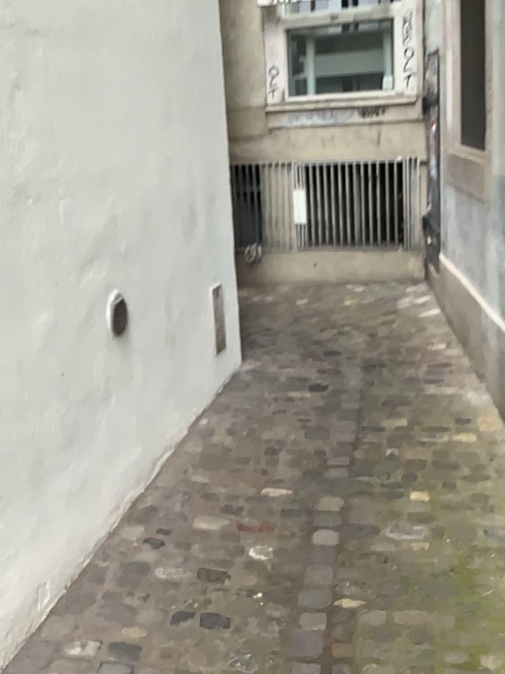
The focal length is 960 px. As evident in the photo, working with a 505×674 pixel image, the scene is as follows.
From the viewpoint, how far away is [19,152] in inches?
102

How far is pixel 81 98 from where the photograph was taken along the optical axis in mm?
2970

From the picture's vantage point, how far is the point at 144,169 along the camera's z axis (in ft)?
11.5

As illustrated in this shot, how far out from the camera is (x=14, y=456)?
2.60 meters

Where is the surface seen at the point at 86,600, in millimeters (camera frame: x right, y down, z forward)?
(-483, 762, 2795)

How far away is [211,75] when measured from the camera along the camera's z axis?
4.36m

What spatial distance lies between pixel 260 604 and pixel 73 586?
572mm

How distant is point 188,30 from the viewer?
404 centimetres

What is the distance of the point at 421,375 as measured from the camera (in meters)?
4.40

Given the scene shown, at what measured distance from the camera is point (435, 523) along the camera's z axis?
10.2ft

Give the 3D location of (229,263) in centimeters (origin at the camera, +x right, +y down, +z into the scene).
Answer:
(-11, -36, 468)

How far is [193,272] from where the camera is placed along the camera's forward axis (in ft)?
13.4

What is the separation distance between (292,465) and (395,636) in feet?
3.53

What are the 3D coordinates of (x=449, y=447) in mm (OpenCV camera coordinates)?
(734, 413, 3652)

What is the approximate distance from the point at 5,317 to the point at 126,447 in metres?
0.95
